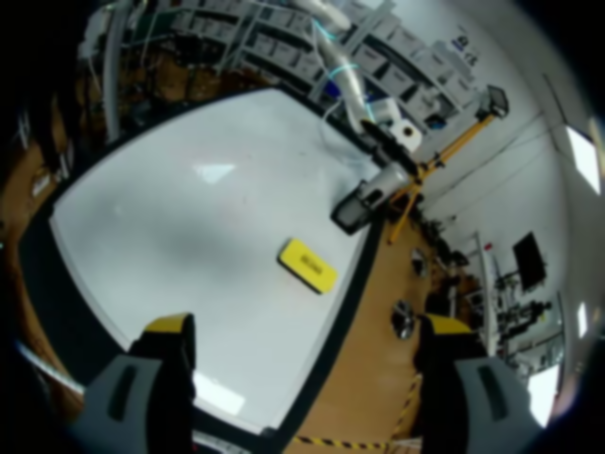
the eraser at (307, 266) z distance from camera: 34.8 centimetres
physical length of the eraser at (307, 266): 11.7 centimetres
